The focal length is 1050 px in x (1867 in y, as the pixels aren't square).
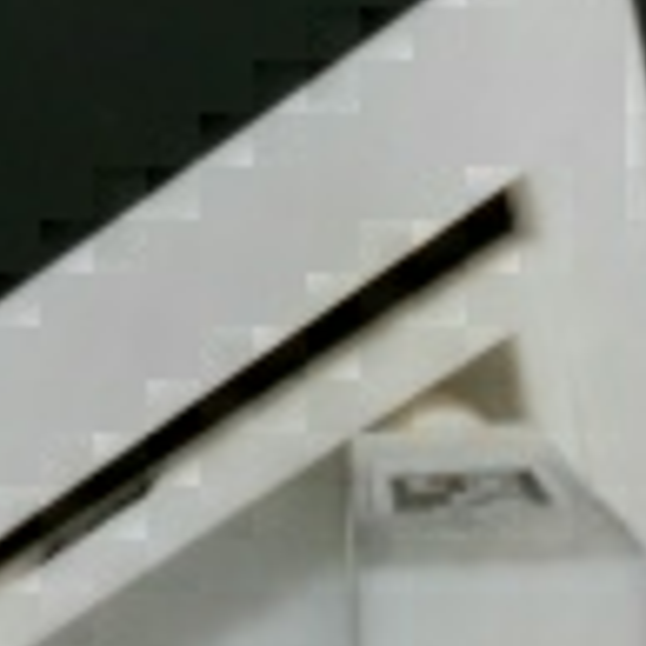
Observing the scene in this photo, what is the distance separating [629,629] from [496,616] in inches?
0.52

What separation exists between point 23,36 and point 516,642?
12.8cm

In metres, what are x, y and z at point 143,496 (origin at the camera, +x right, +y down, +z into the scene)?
(-0.030, 0.016, 0.175)

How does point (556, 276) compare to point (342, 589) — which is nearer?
point (556, 276)

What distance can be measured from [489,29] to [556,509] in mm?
57

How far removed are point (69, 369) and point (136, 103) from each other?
39 mm

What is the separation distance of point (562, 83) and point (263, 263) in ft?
0.165

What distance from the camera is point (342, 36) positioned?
0.196m

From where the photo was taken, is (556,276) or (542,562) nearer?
(542,562)

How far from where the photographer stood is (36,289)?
0.171 m

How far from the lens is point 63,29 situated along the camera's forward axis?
0.198 meters

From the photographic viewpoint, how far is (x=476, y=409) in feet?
0.582

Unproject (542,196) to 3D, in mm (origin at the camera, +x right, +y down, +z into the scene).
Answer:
(35, -11, 168)

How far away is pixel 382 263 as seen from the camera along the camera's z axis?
0.169 meters

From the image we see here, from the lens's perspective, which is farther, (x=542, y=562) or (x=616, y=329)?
(x=616, y=329)

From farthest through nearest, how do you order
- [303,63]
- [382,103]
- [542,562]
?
[303,63] > [382,103] > [542,562]

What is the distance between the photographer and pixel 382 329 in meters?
0.173

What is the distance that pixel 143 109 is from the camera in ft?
0.649

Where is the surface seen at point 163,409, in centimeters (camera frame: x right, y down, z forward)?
(-2.6, 0.8, 17.2)

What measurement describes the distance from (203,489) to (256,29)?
53mm

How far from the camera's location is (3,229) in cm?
19.9

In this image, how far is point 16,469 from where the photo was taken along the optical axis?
6.80 inches

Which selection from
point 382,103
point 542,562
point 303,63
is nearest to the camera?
point 542,562
